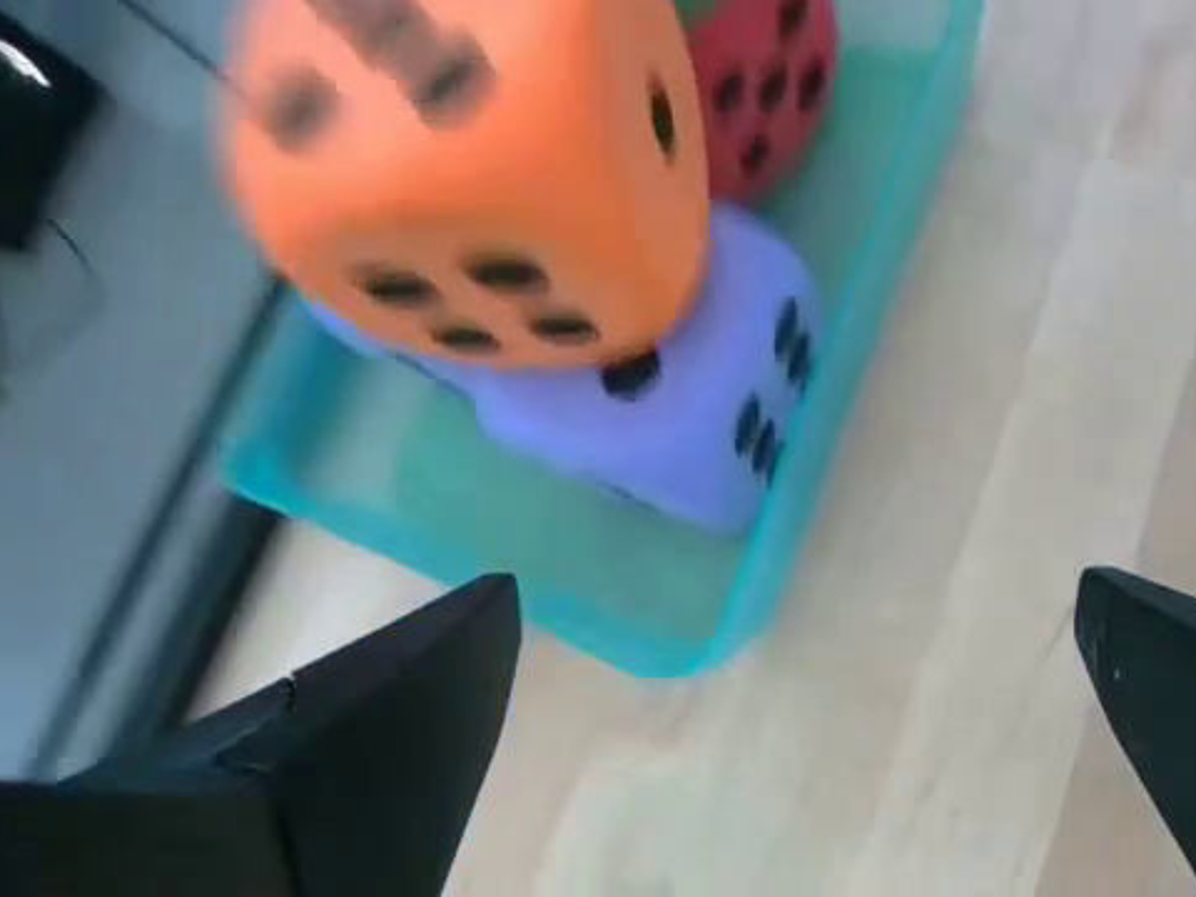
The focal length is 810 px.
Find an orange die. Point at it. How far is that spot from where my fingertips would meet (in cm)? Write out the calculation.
Where the fingertips would meet: at (796, 597), depth ≈ 11.0 cm
Orange die: at (469, 173), depth ≈ 13.2 cm
Ahead = object depth − fingertip depth = 13.2 − 11.0 = 2.2 cm
Right of the fingertips ≈ -5.2 cm
Down from the fingertips ≈ -6.6 cm
Straight-line distance = √(ahead² + right² + down²) = √(2.2² + (-5.2)² + (-6.6)²) = 8.7 cm
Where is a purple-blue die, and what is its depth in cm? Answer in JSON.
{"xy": [661, 424], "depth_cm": 19.7}
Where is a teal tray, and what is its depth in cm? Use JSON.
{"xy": [357, 449], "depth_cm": 32.6}
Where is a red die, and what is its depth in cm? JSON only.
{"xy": [761, 41], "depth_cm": 22.9}
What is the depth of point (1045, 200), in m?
0.27
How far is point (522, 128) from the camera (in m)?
0.13
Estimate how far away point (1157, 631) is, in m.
0.09
